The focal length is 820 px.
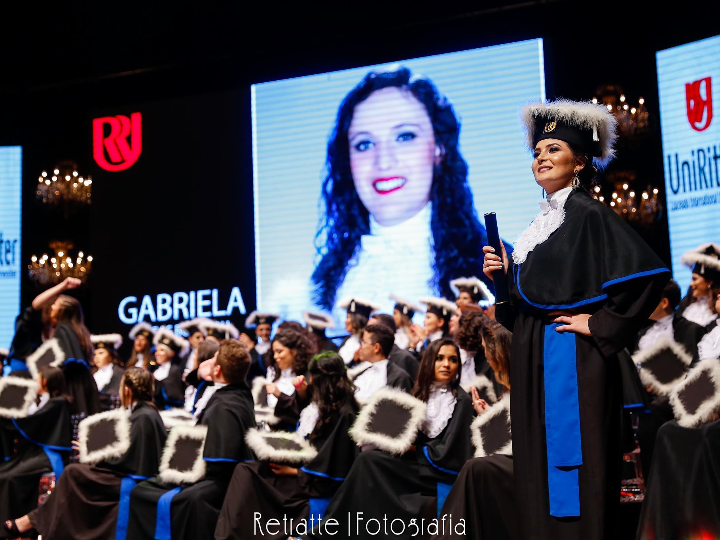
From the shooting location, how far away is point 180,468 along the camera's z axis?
5.49m

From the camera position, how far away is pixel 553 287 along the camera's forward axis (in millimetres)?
2640

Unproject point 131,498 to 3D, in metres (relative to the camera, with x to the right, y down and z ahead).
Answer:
(-1.59, 1.59, 5.71)

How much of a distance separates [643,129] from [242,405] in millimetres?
7224

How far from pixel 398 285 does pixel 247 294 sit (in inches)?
97.5

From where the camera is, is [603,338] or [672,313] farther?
[672,313]

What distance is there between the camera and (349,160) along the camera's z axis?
11.7 metres

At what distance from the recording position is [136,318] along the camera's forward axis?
12.8m

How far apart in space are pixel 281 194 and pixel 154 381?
5719 mm

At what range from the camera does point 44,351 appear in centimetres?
723

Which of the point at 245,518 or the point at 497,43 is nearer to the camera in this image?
the point at 245,518

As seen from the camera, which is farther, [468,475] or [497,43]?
[497,43]

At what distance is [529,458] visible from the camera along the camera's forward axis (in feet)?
8.42

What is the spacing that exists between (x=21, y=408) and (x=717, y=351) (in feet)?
17.7

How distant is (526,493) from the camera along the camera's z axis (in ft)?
8.37

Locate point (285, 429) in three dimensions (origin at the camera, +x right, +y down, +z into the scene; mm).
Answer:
(-555, 1186, 6114)

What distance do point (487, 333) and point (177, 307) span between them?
8.42 m

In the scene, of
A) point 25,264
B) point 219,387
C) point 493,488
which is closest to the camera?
point 493,488

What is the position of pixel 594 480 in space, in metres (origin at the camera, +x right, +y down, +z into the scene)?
(0.70, 0.63, 2.44)

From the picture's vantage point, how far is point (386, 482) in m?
4.92

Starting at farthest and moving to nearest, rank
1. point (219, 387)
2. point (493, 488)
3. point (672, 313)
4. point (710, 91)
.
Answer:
point (710, 91), point (672, 313), point (219, 387), point (493, 488)

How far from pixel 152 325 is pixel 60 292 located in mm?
5994

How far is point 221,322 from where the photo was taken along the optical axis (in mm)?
11931
